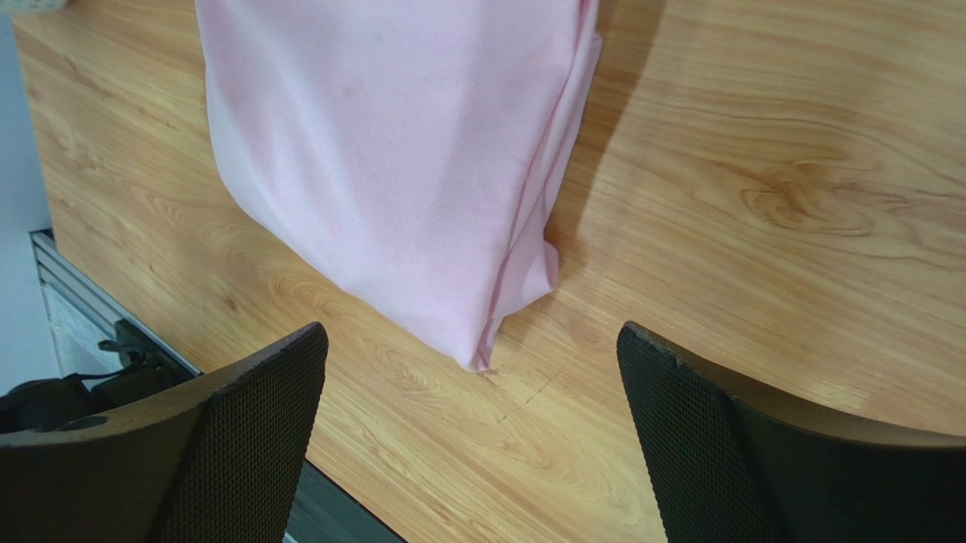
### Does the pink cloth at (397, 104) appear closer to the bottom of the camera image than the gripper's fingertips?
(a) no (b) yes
a

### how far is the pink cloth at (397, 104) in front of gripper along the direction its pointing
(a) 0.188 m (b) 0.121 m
b

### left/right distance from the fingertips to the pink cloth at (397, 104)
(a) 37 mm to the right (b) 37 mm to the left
b

